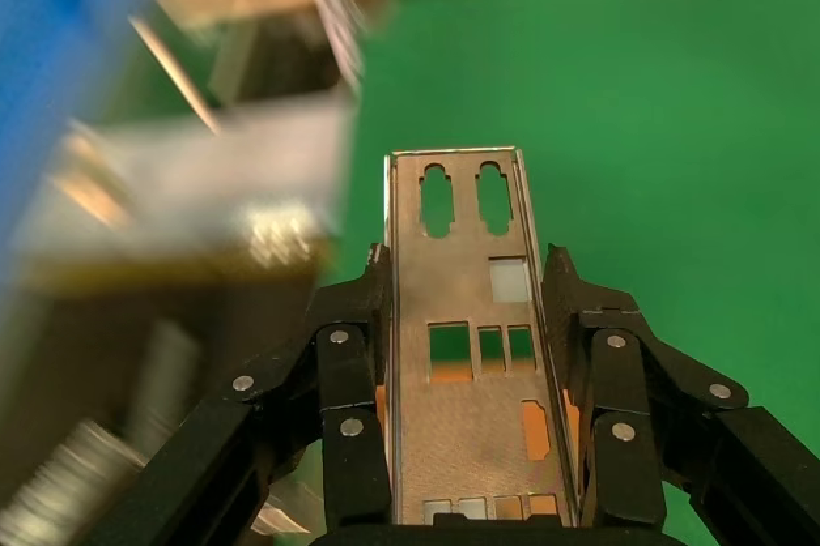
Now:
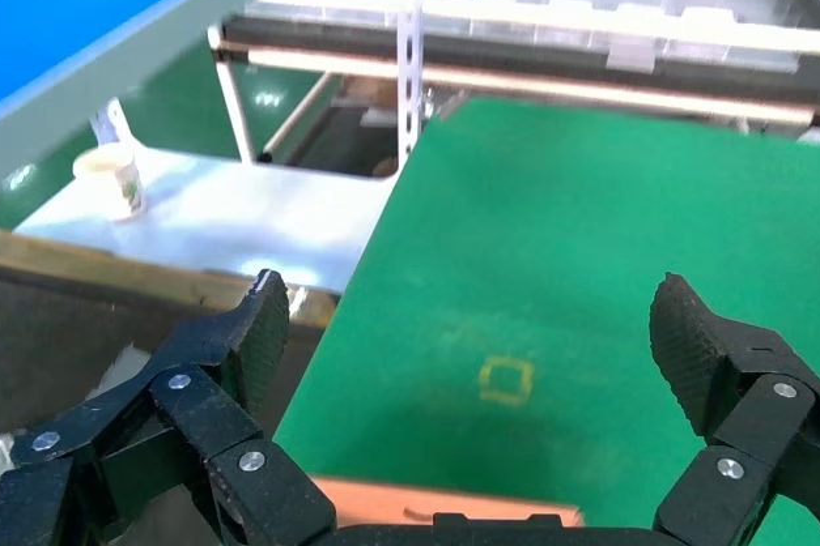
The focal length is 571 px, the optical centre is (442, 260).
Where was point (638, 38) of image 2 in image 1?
out of view
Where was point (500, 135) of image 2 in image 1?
[440, 29]
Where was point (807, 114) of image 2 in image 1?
out of view
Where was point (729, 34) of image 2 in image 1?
out of view
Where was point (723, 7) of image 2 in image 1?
out of view
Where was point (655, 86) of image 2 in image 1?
out of view
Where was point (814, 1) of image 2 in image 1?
out of view
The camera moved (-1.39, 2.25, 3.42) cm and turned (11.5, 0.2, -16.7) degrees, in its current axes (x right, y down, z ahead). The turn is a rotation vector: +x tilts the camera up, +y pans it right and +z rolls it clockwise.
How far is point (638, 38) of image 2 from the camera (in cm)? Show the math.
In image 1: out of view, so can't triangulate
Depth by eye ~ 87.0 cm
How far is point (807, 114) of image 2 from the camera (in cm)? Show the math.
In image 1: out of view, so can't triangulate
Depth by eye ~ 82.2 cm
